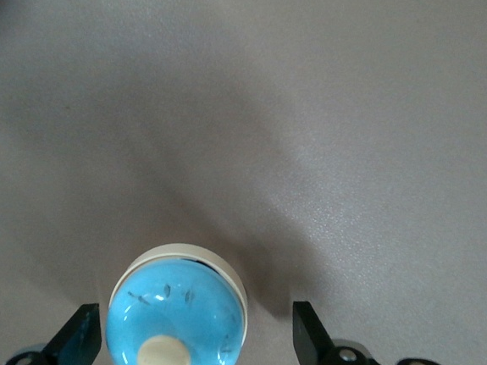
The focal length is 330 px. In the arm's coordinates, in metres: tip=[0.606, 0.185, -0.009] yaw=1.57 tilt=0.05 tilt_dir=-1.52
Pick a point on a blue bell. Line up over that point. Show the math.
Blue bell: at (178, 319)
Going straight down, the gripper lands at: (196, 308)
Gap right in the image ≈ -0.002 m
Gap up in the image ≈ 0.015 m, ignoring height (the point only appears below the landing spot because of the viewpoint)
Image right, in the arm's axes = (cos(yaw), sin(yaw)) = (cos(1.57), sin(1.57)) = (0.001, 1.000)
Image up, in the arm's axes = (-sin(yaw), cos(yaw)) = (-1.000, 0.001)
Move = gap right × image right + gap up × image up = -0.002 × (0.001, 1.000) + 0.015 × (-1.000, 0.001) = (-0.015, -0.002) m
New position = tip + move = (0.606, 0.185) + (-0.015, -0.002) = (0.591, 0.183) m
Length of the move = √((-0.015)² + (-0.002)²) = 0.015 m
Already lined up (within 0.02 m)? 0.015 < 0.02, so yes
